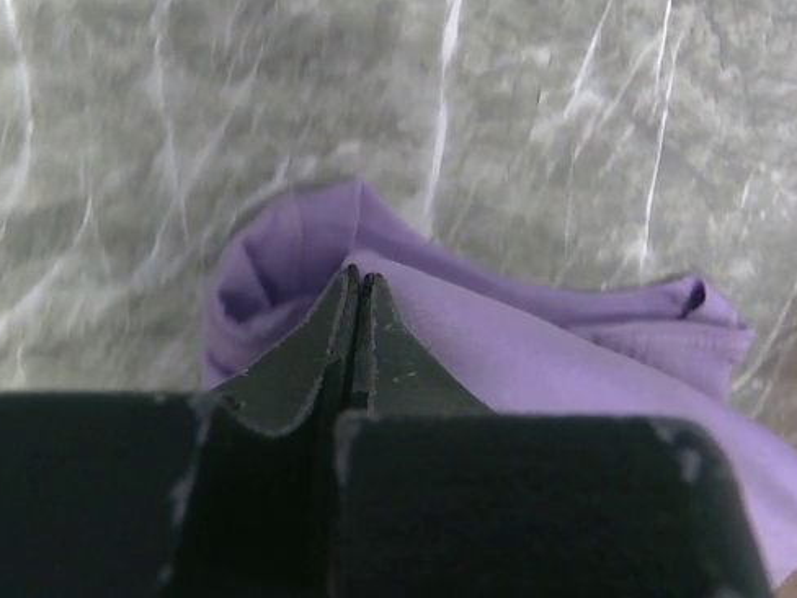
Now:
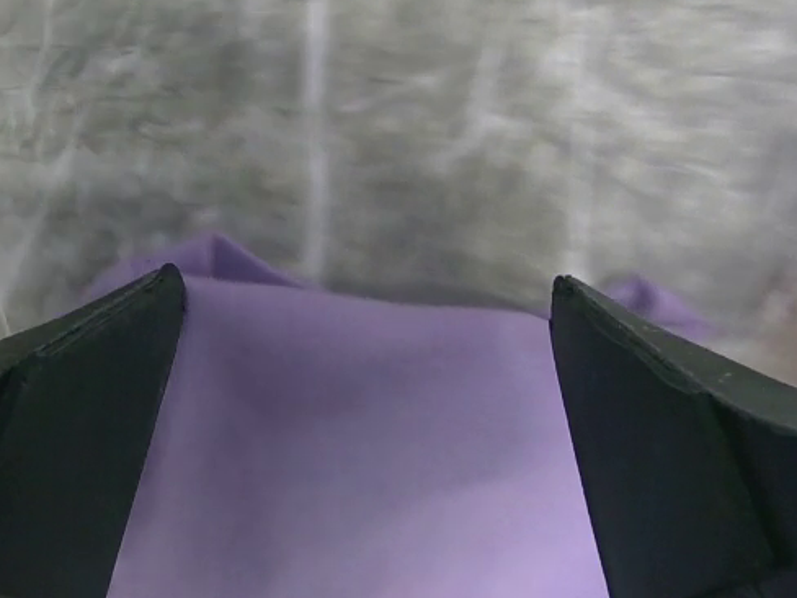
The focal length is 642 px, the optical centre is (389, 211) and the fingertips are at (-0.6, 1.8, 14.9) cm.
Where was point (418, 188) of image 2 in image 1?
[520, 148]
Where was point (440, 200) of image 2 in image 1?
[536, 160]
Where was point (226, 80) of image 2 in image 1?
[380, 31]
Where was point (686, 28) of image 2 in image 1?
[766, 35]
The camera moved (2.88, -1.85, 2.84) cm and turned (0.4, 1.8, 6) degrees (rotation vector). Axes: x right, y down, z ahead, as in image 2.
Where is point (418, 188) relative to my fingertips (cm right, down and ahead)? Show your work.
Match in image 1: (520, 148)
Lens distortion: small
Without the rotation = (520, 148) rotated by (-0.4, -1.8, -6) degrees = (492, 141)
Shift in x = 492 - 418 = 74 px
Pixels from centre = 492 - 389 = 103 px
Depth = (focal length * move right - pixels from centre * move ahead) / shift = (642 * 2.88 - 103 * 2.84) / 74 = (1848.96 - 292.52) / 74 = 1556.44 / 74 = 21.0 cm
Right of the camera = (x - centre x) * depth / focal length = (418 - 389) * 21.0 / 642 = 0.9 cm
Down from the camera = (y - centre y) * depth / focal length = (188 - 211) * 21.0 / 642 = -0.8 cm
Offset = (right, down, depth) - fingertips = (0.9, -0.8, 21.0) - (-0.6, 1.8, 14.9) = (1.5, -2.6, 6.1) cm
Between the fingers? no
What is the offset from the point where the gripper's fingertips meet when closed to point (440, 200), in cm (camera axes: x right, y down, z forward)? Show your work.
Match in image 1: (536, 160)
Lens distortion: small
Without the rotation = (536, 160) rotated by (-0.4, -1.8, -6) degrees = (509, 151)
Shift in x = 509 - 440 = 69 px
Pixels from centre = 509 - 389 = 120 px
Depth = (focal length * move right - pixels from centre * move ahead) / shift = (642 * 2.88 - 120 * 2.84) / 69 = (1848.96 - 340.8) / 69 = 1508.16 / 69 = 21.9 cm
Right of the camera = (x - centre x) * depth / focal length = (440 - 389) * 21.9 / 642 = 1.7 cm
Down from the camera = (y - centre y) * depth / focal length = (200 - 211) * 21.9 / 642 = -0.4 cm
Offset = (right, down, depth) - fingertips = (1.7, -0.4, 21.9) - (-0.6, 1.8, 14.9) = (2.3, -2.2, 7.0) cm
Between the fingers? no
